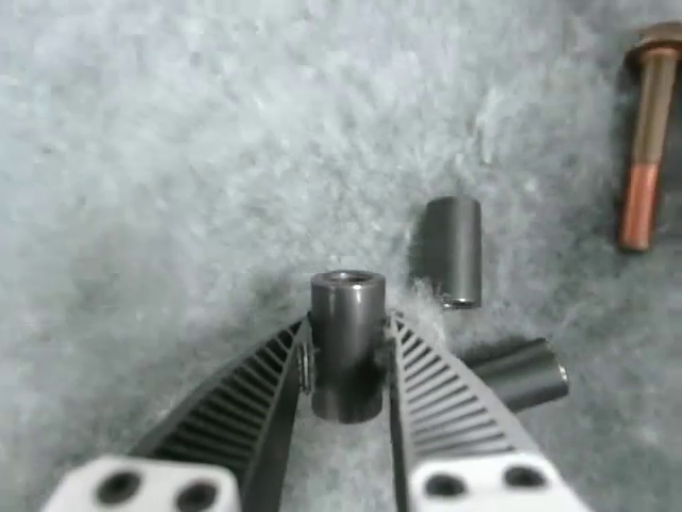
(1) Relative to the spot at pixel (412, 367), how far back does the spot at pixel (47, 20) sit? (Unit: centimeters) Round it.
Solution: 14 cm
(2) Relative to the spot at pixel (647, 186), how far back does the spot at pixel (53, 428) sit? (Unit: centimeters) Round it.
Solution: 3 cm
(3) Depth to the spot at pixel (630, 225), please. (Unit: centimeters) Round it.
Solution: 15 cm
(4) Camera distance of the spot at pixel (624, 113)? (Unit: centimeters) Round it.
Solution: 17 cm
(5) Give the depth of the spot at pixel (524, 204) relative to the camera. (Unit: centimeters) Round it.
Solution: 17 cm
